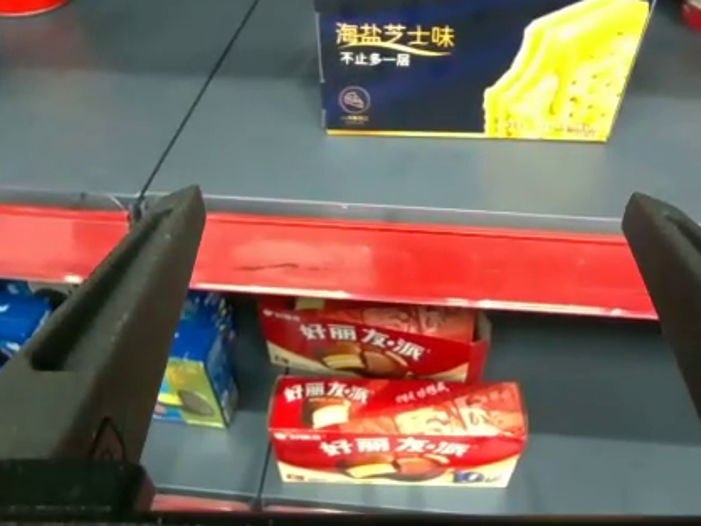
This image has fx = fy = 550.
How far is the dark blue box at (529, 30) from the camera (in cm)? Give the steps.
Physical size ≈ 16.8 cm
Edges: (318, 24), (643, 34)
Size in pixels = √((643 - 318)² + (34 - 24)²) = 325 px
Depth = focal length × physical size / size in pixels = 550 × 16.8 / 325 = 28.4 cm
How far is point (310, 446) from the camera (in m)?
0.520
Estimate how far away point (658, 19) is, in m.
0.449
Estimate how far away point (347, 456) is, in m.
0.529
